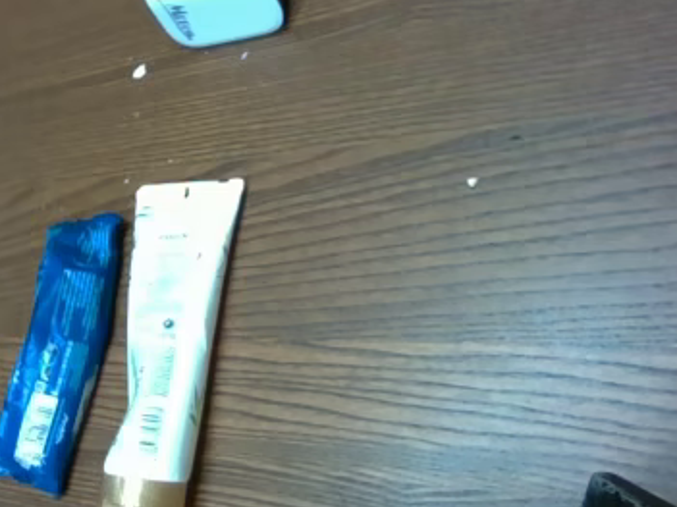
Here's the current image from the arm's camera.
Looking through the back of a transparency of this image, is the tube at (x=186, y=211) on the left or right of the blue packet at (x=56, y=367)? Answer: left
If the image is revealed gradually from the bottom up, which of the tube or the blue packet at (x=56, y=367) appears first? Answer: the blue packet
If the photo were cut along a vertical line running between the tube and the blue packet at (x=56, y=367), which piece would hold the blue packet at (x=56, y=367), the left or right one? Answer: left
